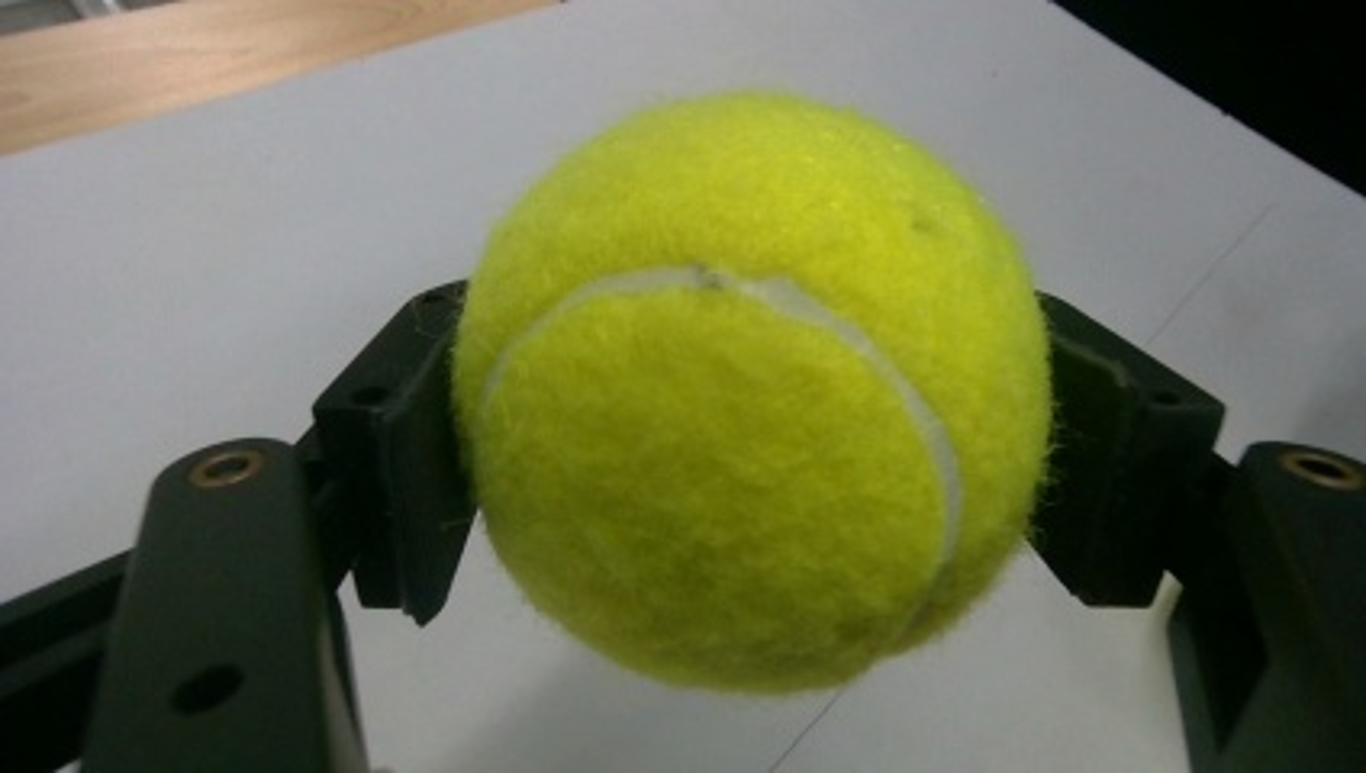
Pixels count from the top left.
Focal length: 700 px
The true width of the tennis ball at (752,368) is 6.6 cm.
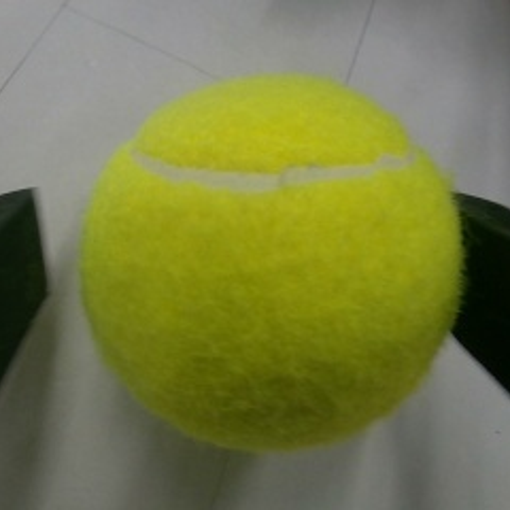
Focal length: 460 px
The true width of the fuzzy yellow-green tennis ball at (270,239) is 5.3 cm.
